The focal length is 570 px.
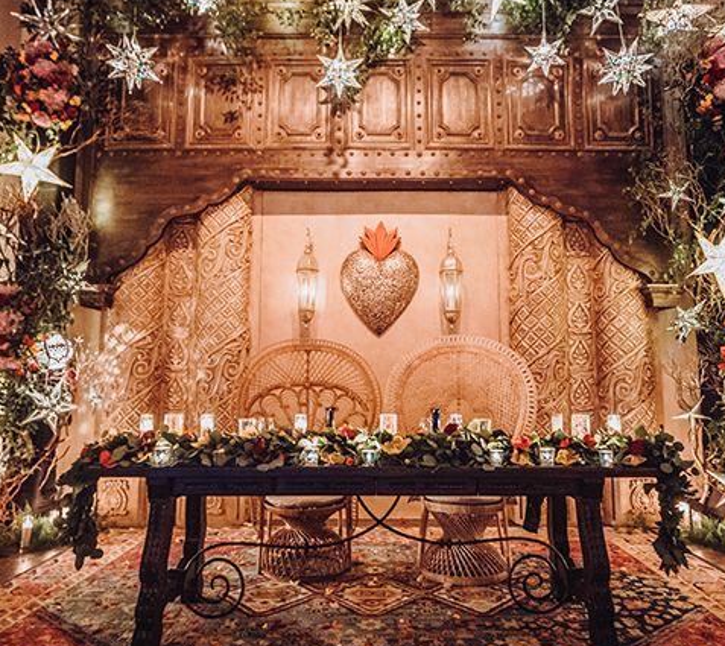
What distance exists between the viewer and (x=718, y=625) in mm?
2757

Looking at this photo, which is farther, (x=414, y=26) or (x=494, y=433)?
(x=414, y=26)

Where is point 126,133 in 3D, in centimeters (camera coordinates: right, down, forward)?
(-205, -166, 497)

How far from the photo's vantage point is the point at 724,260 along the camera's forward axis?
4224 millimetres

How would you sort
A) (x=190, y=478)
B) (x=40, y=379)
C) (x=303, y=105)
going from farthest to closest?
(x=303, y=105) > (x=40, y=379) > (x=190, y=478)

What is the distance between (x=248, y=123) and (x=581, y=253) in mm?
3103

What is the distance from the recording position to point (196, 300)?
4913mm

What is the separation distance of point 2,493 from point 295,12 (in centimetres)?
449

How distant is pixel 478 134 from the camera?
4.92m

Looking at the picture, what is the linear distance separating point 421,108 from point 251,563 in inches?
151

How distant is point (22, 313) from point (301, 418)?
2.51m

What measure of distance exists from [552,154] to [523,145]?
0.26 metres

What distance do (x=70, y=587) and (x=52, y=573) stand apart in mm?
355

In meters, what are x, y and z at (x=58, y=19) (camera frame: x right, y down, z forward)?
(-2.44, -2.45, 4.56)

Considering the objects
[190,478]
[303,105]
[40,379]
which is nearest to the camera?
[190,478]

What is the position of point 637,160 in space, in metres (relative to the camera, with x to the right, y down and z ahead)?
(2.35, -1.39, 4.83)

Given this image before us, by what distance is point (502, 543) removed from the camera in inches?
146

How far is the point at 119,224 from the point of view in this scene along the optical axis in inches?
192

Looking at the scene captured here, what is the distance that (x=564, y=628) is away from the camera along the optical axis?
8.91 feet

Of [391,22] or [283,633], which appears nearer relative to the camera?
[283,633]

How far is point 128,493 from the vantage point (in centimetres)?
475

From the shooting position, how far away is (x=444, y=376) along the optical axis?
4335 millimetres

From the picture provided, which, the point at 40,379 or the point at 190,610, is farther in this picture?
the point at 40,379
